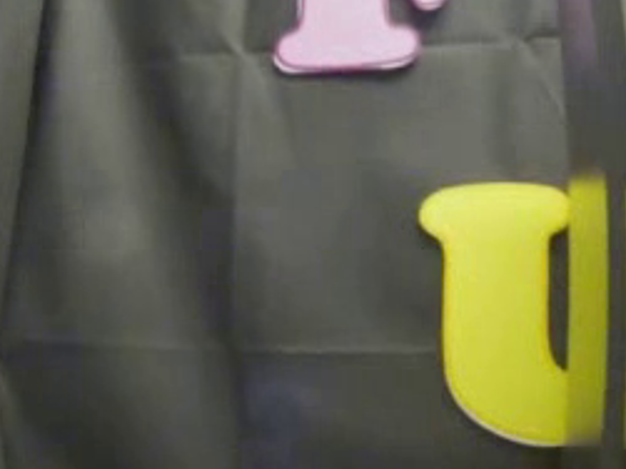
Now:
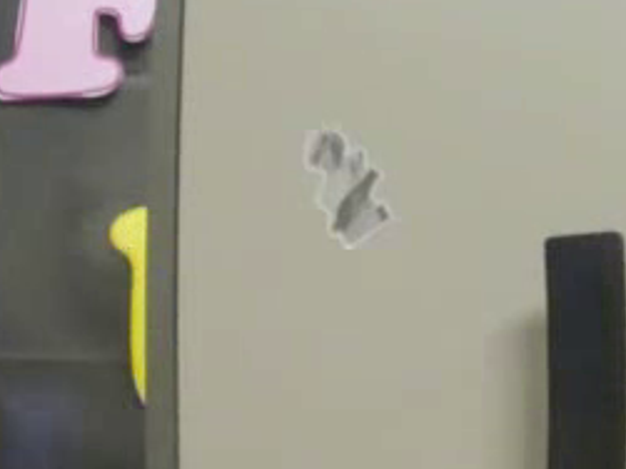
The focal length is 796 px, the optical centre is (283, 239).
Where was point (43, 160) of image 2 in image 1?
[338, 137]
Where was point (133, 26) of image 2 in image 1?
out of view
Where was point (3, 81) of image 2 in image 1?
[288, 52]
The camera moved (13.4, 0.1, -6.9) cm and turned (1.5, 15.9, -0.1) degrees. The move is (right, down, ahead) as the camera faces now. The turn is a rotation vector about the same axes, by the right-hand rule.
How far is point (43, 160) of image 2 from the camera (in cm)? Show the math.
Match in image 1: (338, 137)
Lens distortion: too large to triangulate
Depth ≈ 113.4 cm
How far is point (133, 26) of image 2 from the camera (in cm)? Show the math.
Match in image 1: out of view, so can't triangulate
Depth ≈ 120.9 cm
